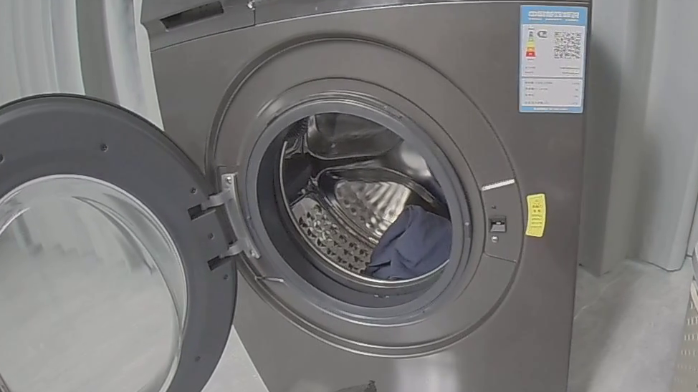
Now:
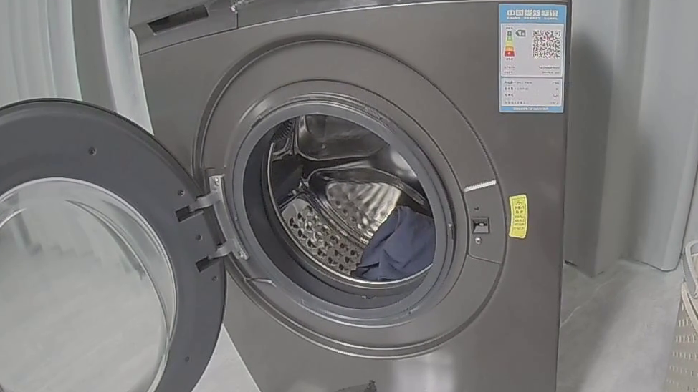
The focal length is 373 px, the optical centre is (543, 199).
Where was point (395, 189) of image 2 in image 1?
[404, 189]
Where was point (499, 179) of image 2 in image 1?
[518, 178]
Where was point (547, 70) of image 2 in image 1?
[567, 71]
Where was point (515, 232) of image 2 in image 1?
[532, 231]
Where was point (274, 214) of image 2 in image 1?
[285, 212]
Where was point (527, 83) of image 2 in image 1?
[548, 83]
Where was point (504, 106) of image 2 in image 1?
[524, 106]
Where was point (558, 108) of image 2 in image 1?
[577, 108]
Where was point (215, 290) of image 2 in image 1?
[226, 288]
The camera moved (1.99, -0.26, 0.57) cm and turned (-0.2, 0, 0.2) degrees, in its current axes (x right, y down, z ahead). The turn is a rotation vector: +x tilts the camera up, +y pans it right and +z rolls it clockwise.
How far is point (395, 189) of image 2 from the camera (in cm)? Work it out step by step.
Same point in image 1: (404, 189)
Lens distortion: small
With the camera's turn undone = (404, 189) rotated by (0.2, 0, -0.2) degrees = (404, 188)
Parallax in x = 404 - 395 = 9 px, too small to triangulate
Depth ~ 74.7 cm
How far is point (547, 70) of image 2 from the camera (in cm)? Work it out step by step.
Same point in image 1: (567, 71)
Lens distortion: small
With the camera's turn undone = (567, 71) rotated by (0.2, 0, -0.2) degrees = (567, 69)
Parallax in x = 567 - 547 = 20 px
Pixels from centre = 567 - 543 = 24 px
Depth = (focal length * move right - pixels from centre * move ahead) / parallax = (373 * 1.99 - 24 * 0.57) / 20 = (742.27 - 13.68) / 20 = 728.59 / 20 = 36.4 cm
